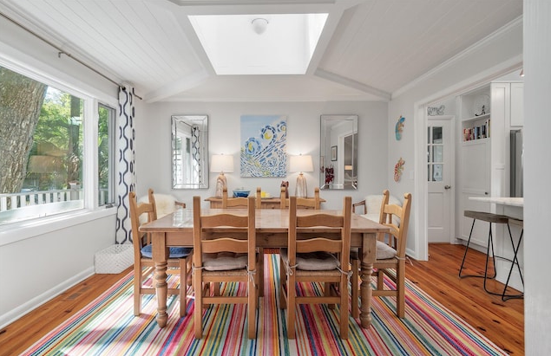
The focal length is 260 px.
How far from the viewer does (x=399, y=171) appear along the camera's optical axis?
3.95m

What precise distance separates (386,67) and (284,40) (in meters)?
1.34

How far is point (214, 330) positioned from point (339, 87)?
11.2 feet

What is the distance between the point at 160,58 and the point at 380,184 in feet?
11.9

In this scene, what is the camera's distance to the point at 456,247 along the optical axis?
162 inches

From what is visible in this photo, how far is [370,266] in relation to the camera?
76.7 inches

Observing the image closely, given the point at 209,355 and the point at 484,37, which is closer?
the point at 209,355

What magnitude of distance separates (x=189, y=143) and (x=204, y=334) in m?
3.07

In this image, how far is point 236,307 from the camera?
2279 mm

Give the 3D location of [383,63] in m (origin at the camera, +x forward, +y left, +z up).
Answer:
(3.19, -1.31, 1.39)

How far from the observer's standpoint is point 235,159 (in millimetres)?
4326

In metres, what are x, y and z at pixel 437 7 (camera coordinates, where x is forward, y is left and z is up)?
(2.12, -1.30, 1.37)

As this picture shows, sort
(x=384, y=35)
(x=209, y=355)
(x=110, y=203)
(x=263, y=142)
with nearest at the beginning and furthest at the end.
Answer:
(x=209, y=355), (x=384, y=35), (x=110, y=203), (x=263, y=142)

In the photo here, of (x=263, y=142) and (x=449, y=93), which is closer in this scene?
(x=449, y=93)

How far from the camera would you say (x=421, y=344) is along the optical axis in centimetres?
183

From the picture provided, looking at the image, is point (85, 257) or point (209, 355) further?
point (85, 257)

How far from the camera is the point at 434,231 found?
14.1 ft

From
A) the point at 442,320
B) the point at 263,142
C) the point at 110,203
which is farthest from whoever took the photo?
the point at 263,142

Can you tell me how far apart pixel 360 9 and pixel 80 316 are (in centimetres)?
343

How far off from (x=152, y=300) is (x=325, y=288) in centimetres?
158

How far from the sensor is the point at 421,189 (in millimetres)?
3570

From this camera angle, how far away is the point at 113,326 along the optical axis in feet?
6.55

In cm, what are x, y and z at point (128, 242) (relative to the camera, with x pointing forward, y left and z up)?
(350, 194, -86)
